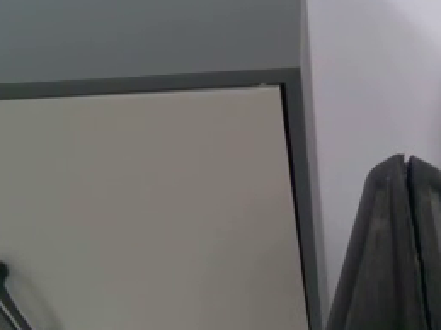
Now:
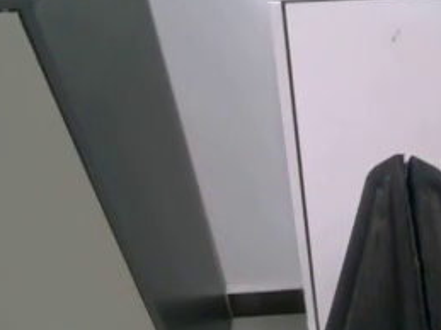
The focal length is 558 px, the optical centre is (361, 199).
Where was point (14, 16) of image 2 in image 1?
[275, 90]
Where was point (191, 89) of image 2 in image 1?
[339, 132]
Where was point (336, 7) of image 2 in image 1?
out of view
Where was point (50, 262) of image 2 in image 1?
out of view
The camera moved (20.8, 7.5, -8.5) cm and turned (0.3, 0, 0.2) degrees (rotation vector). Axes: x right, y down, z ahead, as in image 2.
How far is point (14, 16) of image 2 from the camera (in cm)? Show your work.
In image 1: (275, 90)
Lens distortion: too large to triangulate
Estimated depth ≈ 41.0 cm
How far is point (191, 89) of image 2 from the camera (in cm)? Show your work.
In image 1: (339, 132)
Lens distortion: small
Without the rotation = (339, 132) rotated by (-0.3, 0, -0.2) degrees = (339, 135)
Disparity in x = 339 - 191 = 148 px
Pixels from centre = 339 - 361 = -22 px
Depth = (focal length · move right - pixels from centre · move ahead) / disparity = (558 · 20.8 - (-22) · (-8.5)) / 148 = (11606.4 - 187) / 148 = 11419.4 / 148 = 77.2 cm
